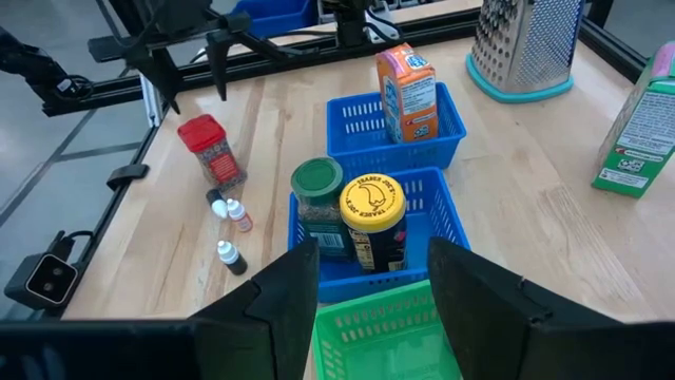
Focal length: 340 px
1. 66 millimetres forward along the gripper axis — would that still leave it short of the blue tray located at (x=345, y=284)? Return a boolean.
True
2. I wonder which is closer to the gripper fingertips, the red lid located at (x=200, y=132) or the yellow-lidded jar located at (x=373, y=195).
The yellow-lidded jar
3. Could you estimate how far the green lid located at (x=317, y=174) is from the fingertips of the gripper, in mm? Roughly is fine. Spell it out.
One hundred eighty-two millimetres
